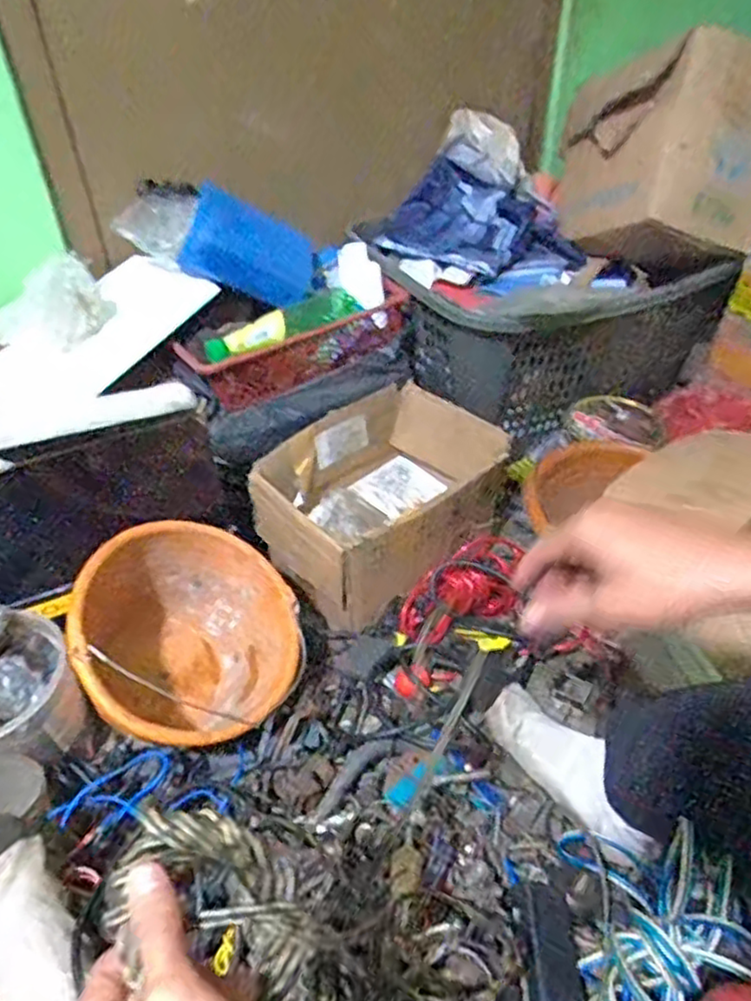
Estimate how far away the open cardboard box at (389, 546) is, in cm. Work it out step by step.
Endpoints: (276, 569), (470, 412)
Real span ≈ 34.6 cm
Span in pixels = √((470 - 276)² + (569 - 412)²) = 250 px
Focal length ≈ 690 px
Distance from the camera = focal length × real span / span in pixels = 690 × 34.6 / 250 = 95.5 cm
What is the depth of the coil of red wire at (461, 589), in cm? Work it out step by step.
Endpoints: (398, 614), (516, 567)
Real span ≈ 16.7 cm
Span in pixels = √((516 - 398)² + (614 - 567)²) = 127 px
Distance from the camera = focal length × real span / span in pixels = 690 × 16.7 / 127 = 90.7 cm
